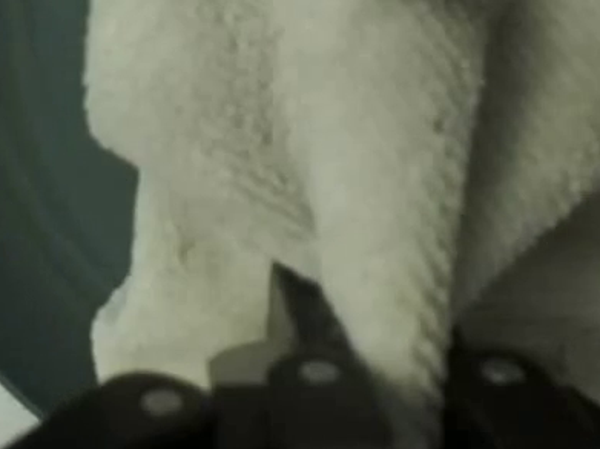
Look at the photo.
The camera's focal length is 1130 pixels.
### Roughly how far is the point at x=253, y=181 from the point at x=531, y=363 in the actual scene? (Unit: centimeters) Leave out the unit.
5.4

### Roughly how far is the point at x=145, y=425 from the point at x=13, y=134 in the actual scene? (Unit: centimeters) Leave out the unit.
14.9

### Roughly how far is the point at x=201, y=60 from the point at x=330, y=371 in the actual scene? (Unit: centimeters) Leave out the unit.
6.2

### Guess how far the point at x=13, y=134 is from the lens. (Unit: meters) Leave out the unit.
0.250

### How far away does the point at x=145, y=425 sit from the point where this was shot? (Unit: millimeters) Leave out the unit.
115

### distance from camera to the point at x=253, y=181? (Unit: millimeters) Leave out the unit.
173

